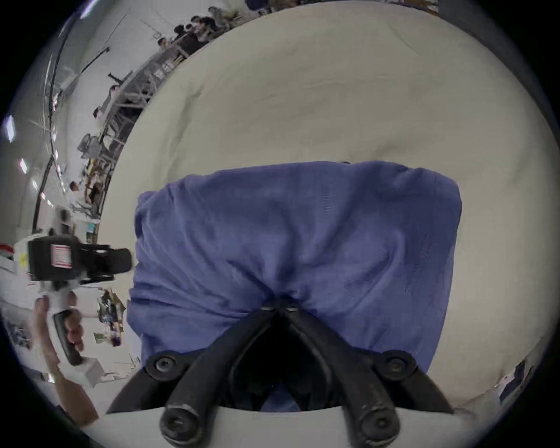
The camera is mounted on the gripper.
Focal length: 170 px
The point at x=164, y=134 is how far from the camera, in inches?
=> 10.5
The point at x=158, y=182 is how far from the camera, in inches?
=> 8.6
The point at x=296, y=82 is how far from the camera, in inches?
=> 5.7
The point at x=208, y=132 is how far from the camera, in inches?
=> 7.2
The point at x=296, y=134 is how far from the camera, in inches?
=> 5.3
The point at x=232, y=93 is how far from the camera, in inches?
=> 7.5
What's the range from the camera to the point at x=241, y=79, in inches?
=> 7.7
